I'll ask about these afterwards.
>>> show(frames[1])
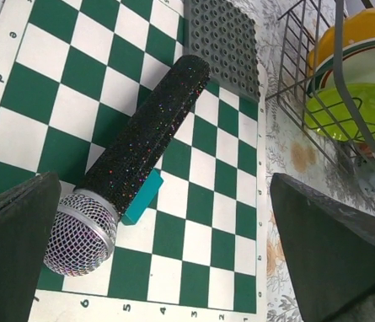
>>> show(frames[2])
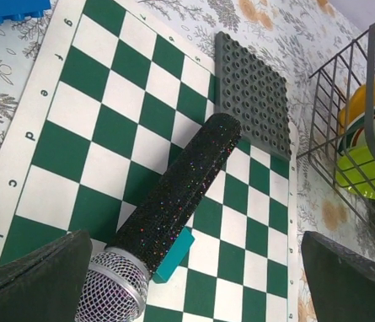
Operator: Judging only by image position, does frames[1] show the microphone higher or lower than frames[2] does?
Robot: Higher.
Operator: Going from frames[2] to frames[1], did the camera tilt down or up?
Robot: Down.
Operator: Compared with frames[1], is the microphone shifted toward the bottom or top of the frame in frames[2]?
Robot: Bottom.
